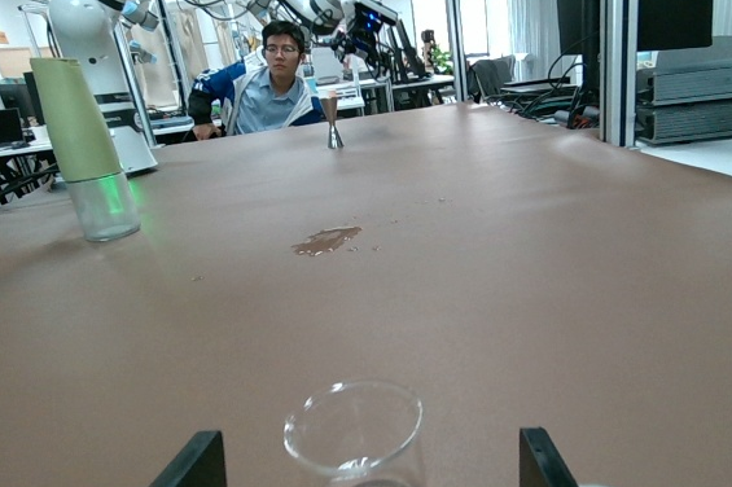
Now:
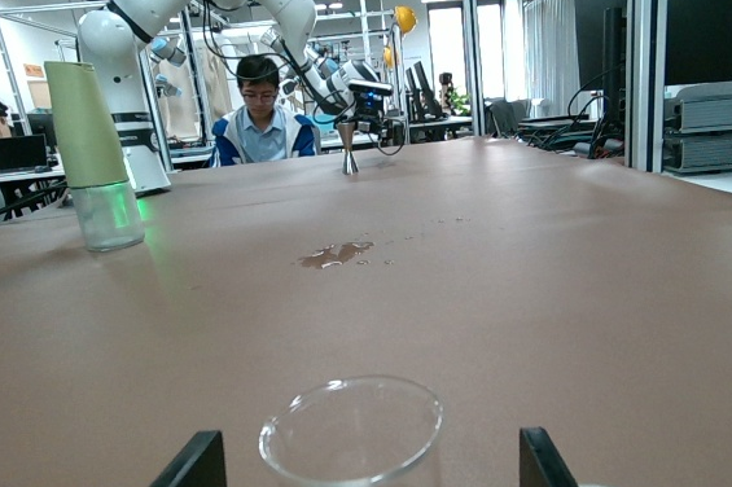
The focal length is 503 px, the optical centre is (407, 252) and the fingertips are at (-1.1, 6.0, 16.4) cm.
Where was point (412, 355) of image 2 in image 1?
[401, 343]
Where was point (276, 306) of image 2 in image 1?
[274, 296]
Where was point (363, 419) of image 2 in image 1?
[362, 413]
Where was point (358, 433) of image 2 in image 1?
[358, 425]
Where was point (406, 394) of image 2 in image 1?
[396, 393]
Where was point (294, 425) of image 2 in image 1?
[308, 422]
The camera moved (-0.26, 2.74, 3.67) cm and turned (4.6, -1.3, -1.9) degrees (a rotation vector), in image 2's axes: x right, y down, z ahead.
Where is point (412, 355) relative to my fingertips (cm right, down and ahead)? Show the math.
In image 1: (401, 343)
Lens distortion: small
With the camera's turn undone = (401, 343) rotated by (-4.6, 1.3, 1.9) degrees = (409, 385)
Shift in y = 385 - 355 = 30 px
Pixels from centre = 385 - 252 = 133 px
Depth = (focal length × move down - pixels from centre × move ahead) / shift = (503 × 2.74 - 133 × 3.67) / 30 = (1378.22 - 488.11) / 30 = 890.11 / 30 = 29.7 cm
Right of the camera = (x - centre x) × depth / focal length = (412 - 407) × 29.7 / 503 = 0.3 cm
Down from the camera = (y - centre y) × depth / focal length = (355 - 252) × 29.7 / 503 = 6.1 cm
From the fingertips = (right, down, depth) - fingertips = (0.3, 6.1, 29.7) - (-1.1, 6.0, 16.4) = (1.4, 0.1, 13.3) cm
Between the fingers? no
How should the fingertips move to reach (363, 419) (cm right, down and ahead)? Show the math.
In image 1: (362, 413)
Lens distortion: small
With the camera's turn undone = (362, 413) rotated by (-4.6, 1.3, 1.9) degrees = (366, 457)
Shift in y = 457 - 419 = 38 px
Pixels from centre = 457 - 252 = 205 px
Depth = (focal length × move down - pixels from centre × move ahead) / shift = (503 × 2.74 - 205 × 3.67) / 38 = (1378.22 - 752.35) / 38 = 625.87 / 38 = 16.5 cm
Right of the camera = (x - centre x) × depth / focal length = (363 - 407) × 16.5 / 503 = -1.4 cm
Down from the camera = (y - centre y) × depth / focal length = (419 - 252) × 16.5 / 503 = 5.5 cm
From the fingertips = (right, down, depth) - fingertips = (-1.4, 5.5, 16.5) - (-1.1, 6.0, 16.4) = (-0.3, -0.5, 0.1) cm
Between the fingers? yes
